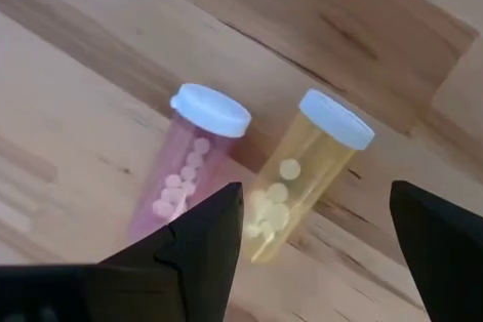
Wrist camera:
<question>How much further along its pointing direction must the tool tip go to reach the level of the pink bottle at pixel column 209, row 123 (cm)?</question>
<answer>Approx. 0.6 centimeters.</answer>
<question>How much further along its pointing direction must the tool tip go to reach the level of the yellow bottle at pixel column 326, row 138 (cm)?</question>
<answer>Approx. 1.6 centimeters.</answer>
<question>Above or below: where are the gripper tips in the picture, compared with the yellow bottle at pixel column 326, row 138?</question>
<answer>The gripper tips appear below the yellow bottle at pixel column 326, row 138 in the picture.</answer>
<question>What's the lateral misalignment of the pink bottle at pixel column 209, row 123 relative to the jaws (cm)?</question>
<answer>Best guess: 3.7 centimeters to the left.</answer>
